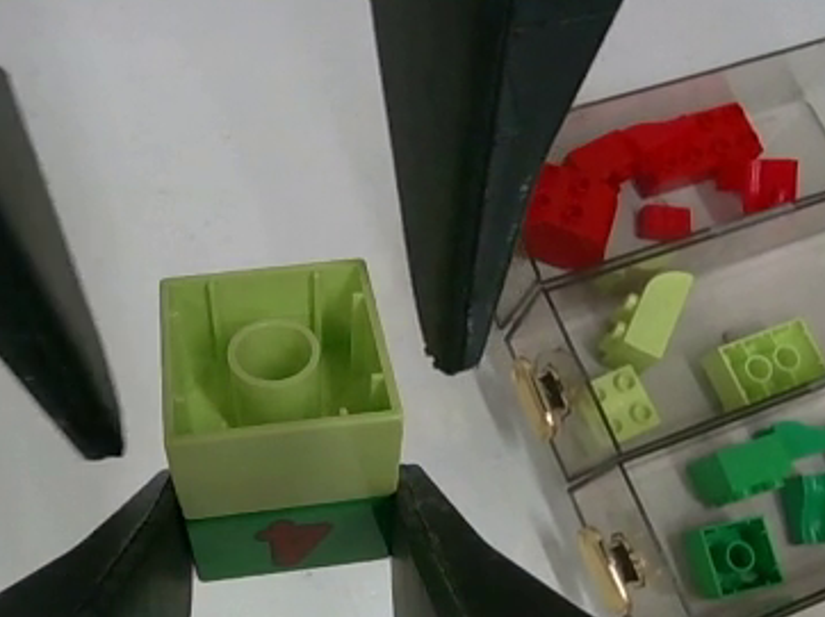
**Which side is the green brick at (734, 561) on compared to the green block at (283, 410) in the image, right or left? Return JSON.**
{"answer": "right"}

**From the camera's viewpoint, does the green block at (283, 410) sit closer or farther than the green brick at (734, 561)? Return JSON.**
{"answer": "closer"}

**Which direction on screen, down or up, brings the green brick at (734, 561) to the green block at (283, 410)? Return JSON.**
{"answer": "up"}

**Do you think the green block at (283, 410) is too wide for the gripper fingers if they open to 6.4 centimetres? Return JSON.**
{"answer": false}

